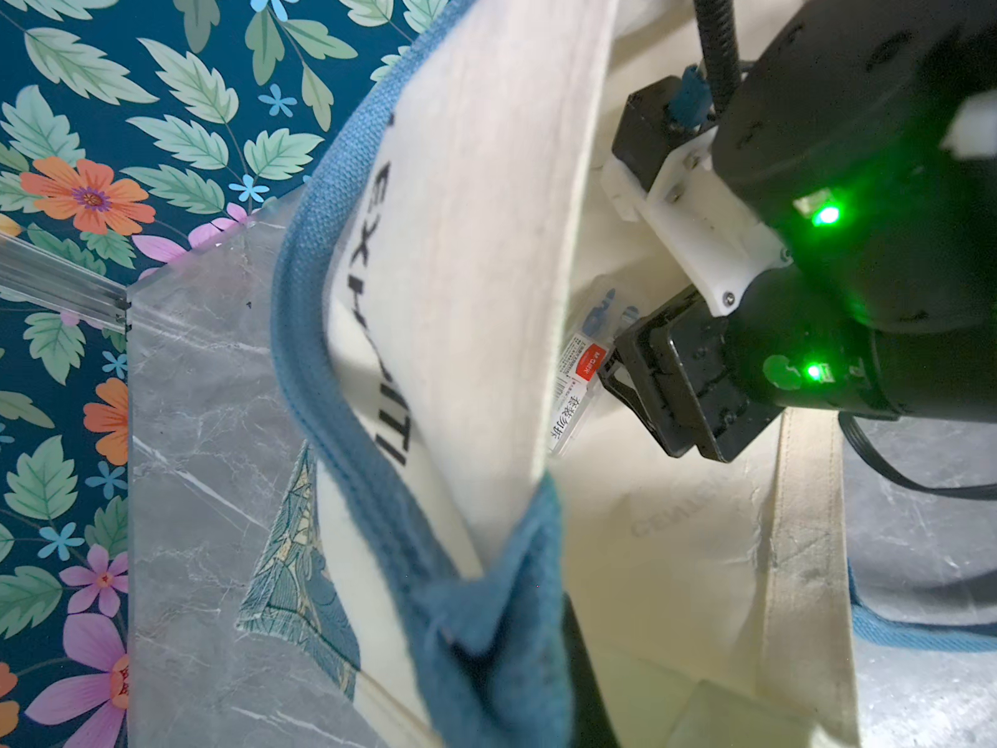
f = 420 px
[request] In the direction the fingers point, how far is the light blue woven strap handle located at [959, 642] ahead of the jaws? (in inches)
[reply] The light blue woven strap handle located at [959, 642] is 3.0 in ahead.
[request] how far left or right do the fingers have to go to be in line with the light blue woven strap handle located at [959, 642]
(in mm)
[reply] Should be 218 mm to the right.
